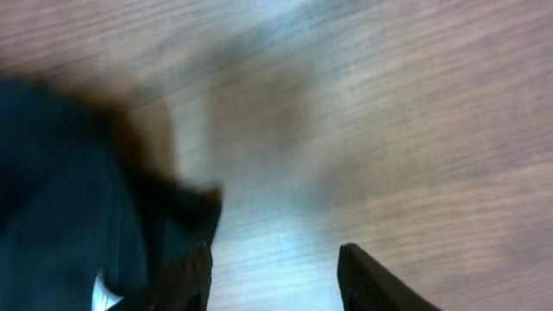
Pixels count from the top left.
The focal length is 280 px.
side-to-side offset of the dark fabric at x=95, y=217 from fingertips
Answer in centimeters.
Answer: Left by 10.0 centimeters
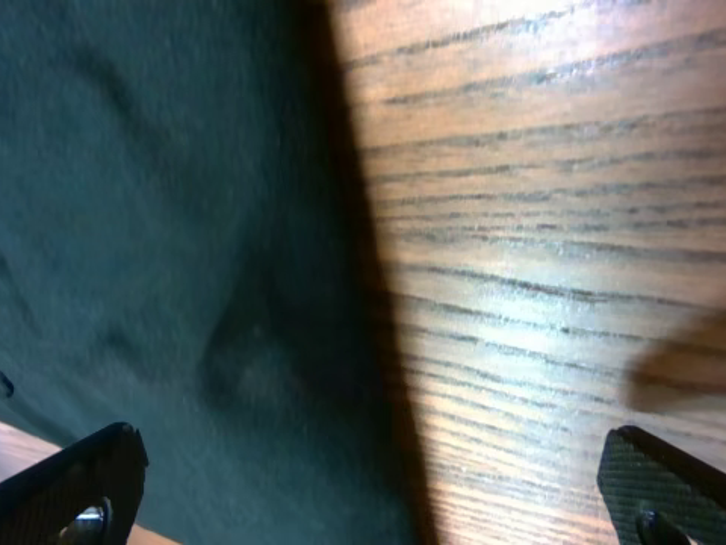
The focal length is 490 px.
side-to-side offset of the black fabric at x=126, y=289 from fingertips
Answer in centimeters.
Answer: Left by 6.8 centimeters
